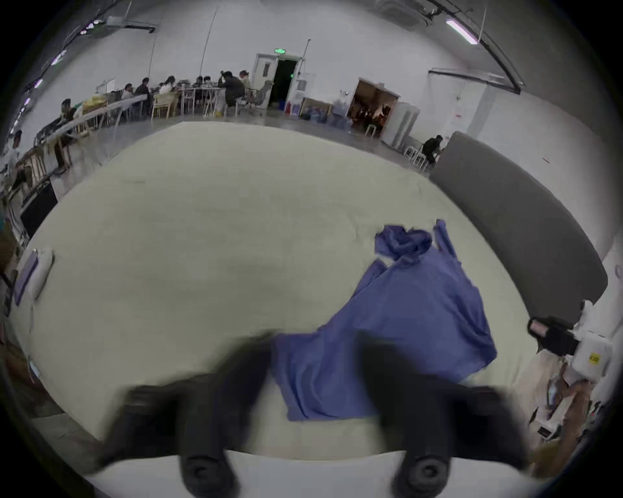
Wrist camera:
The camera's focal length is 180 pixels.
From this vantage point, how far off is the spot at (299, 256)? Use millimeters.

326 mm

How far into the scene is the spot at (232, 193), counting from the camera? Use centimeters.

41.0 cm

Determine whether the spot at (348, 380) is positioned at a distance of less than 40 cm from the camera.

Yes

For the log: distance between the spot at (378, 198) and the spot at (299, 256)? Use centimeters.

42.9 cm

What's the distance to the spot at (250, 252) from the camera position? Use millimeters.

304 mm

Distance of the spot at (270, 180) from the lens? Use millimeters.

495 mm

